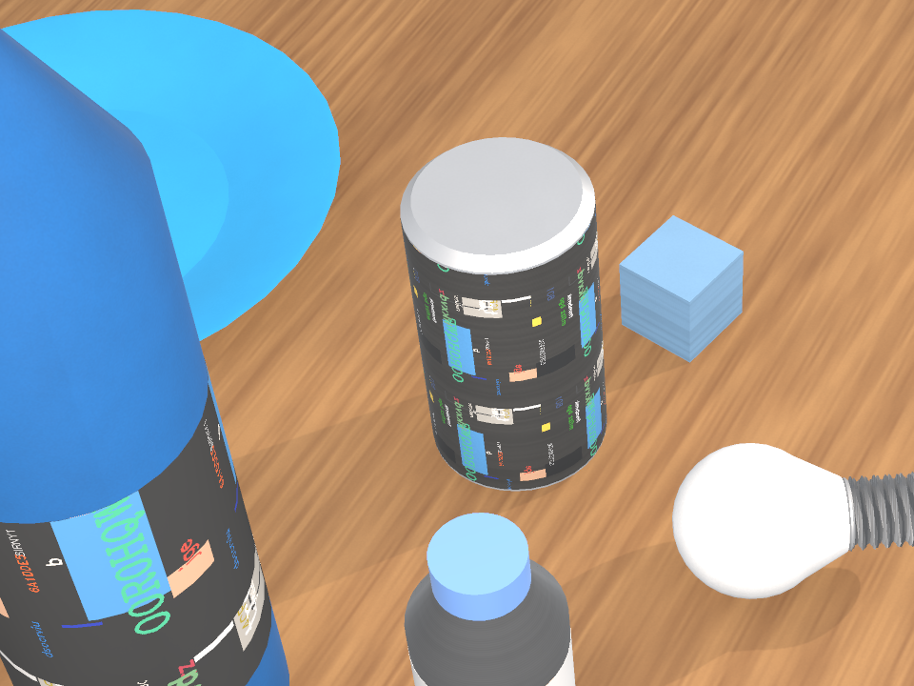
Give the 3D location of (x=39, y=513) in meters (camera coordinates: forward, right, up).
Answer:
(0.534, -0.114, -0.046)

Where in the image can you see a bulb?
[781,518]

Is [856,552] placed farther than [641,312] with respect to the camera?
No

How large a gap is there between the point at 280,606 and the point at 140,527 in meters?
0.158

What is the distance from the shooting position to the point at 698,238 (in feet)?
2.498

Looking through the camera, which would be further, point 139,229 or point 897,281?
point 897,281

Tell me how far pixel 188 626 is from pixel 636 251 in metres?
0.256

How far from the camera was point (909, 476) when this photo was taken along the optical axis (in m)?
0.674

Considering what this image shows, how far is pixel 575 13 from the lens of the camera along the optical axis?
91.8 cm

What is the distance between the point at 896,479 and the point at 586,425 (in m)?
0.113

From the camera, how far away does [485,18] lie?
92.2cm

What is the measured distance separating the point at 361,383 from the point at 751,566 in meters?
0.190

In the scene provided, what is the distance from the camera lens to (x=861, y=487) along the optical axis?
2.202 feet

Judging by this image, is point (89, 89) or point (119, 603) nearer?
point (119, 603)

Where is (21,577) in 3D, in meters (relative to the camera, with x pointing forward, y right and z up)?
(0.558, -0.124, -0.067)

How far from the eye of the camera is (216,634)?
0.605m

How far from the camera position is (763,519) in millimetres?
649

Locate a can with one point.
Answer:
(507, 311)

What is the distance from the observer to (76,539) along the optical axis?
544 millimetres
